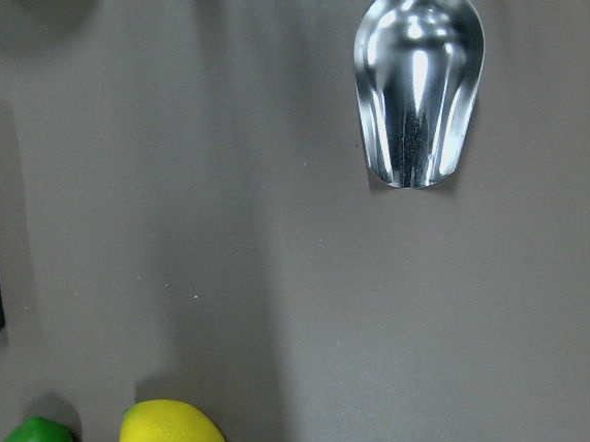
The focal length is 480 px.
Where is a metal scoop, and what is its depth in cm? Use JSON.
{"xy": [418, 49], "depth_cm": 36.6}
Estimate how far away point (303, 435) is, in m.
0.400
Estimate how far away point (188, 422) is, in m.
0.363
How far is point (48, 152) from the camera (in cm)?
40.7
